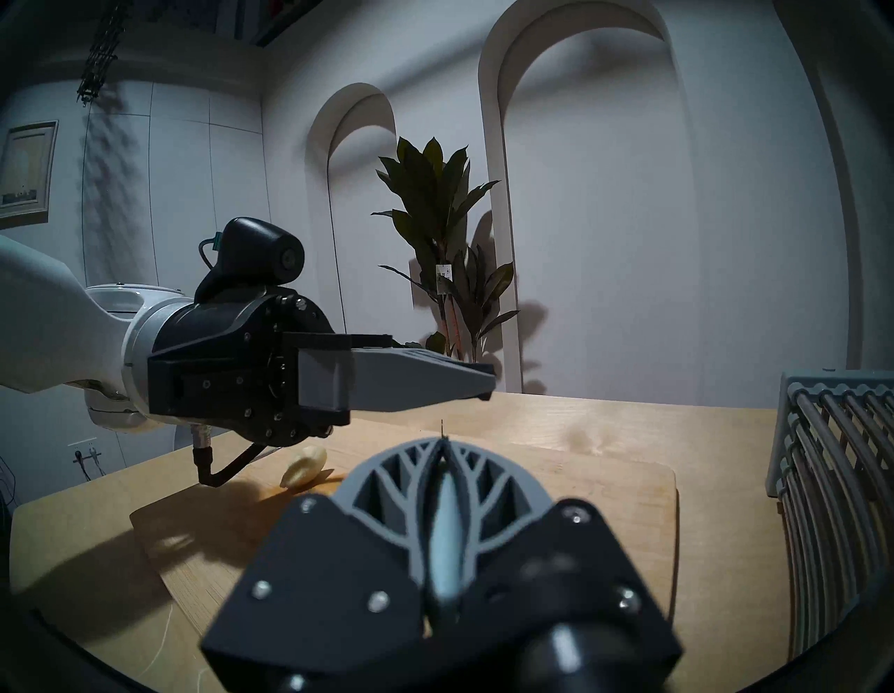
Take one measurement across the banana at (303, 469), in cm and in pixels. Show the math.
Real span ≈ 4.1 cm
Endpoints: (290, 489), (320, 446)
Span in the image = √((320 − 290)² + (489 − 446)²) = 52 px
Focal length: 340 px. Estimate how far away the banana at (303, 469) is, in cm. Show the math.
Depth = focal length × real span / span in the image = 340 × 4.1 / 52 = 26.8 cm
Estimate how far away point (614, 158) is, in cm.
130.9
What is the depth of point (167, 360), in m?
0.109
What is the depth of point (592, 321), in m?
1.491
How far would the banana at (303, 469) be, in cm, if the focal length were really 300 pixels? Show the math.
Depth = focal length × real span / span in the image = 300 × 4.1 / 52 = 23.7 cm
